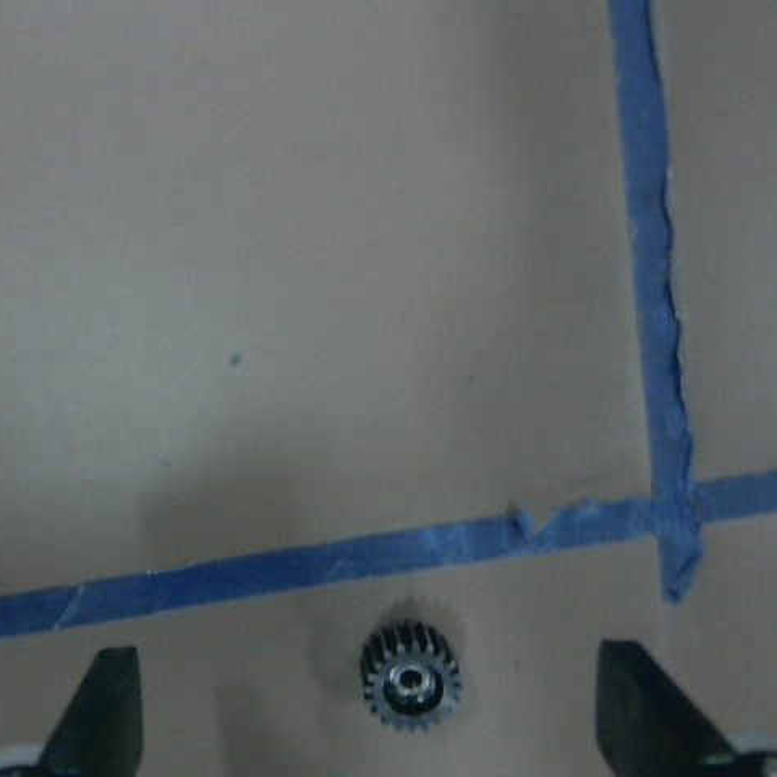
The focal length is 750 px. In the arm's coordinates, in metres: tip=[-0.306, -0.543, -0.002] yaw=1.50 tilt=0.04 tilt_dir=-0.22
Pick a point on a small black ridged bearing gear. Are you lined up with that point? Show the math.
Small black ridged bearing gear: at (410, 672)
Spot straight below the gripper: (361, 648)
Gap right in the image ≈ 0.010 m
Gap up in the image ≈ -0.005 m
Image right, in the arm's axes = (cos(yaw), sin(yaw)) = (cos(1.50), sin(1.50)) = (0.071, 0.997)
Image up, in the arm's axes = (-sin(yaw), cos(yaw)) = (-0.997, 0.071)
Move = gap right × image right + gap up × image up = 0.010 × (0.071, 0.997) + (-0.005) × (-0.997, 0.071) = (0.006, 0.010) m
Goal = tip + move = (-0.306, -0.543) + (0.006, 0.010) = (-0.300, -0.533) m
Distance to move = √(0.006² + 0.010²) = 0.012 m
Lined up (within 0.02 m)? 0.012 < 0.02, so yes
